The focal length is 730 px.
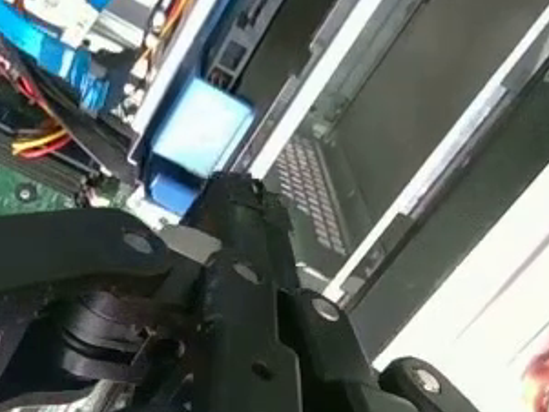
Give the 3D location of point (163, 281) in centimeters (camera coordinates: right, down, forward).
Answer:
(-1.7, 1.2, 10.9)

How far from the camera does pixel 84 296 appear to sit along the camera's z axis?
3.99 inches

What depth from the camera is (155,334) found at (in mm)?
107

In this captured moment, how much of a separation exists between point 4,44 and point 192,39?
0.350 feet

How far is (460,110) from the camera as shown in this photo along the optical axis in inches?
10.32

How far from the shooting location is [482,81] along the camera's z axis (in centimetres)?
25.6

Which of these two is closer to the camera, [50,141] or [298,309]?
[298,309]

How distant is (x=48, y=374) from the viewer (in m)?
0.102

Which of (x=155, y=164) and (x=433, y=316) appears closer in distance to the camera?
(x=155, y=164)

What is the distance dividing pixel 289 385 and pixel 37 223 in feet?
0.136

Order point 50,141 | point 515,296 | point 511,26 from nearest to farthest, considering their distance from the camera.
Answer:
1. point 511,26
2. point 50,141
3. point 515,296

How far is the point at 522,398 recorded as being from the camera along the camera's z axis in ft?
1.612

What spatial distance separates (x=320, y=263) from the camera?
0.816 feet

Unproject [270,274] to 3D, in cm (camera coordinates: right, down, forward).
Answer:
(-0.1, 1.2, 12.5)

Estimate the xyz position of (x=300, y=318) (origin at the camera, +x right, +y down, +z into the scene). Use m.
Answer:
(0.004, 0.019, 0.121)

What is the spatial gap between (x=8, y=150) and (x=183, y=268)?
26.8 centimetres

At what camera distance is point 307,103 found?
22.0 centimetres

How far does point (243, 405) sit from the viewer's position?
8.1 centimetres

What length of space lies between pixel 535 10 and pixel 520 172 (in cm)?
5.9

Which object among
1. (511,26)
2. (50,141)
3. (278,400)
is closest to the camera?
(278,400)

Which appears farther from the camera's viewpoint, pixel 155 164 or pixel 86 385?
pixel 155 164

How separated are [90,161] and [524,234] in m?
0.250

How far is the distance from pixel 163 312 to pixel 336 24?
0.425 ft
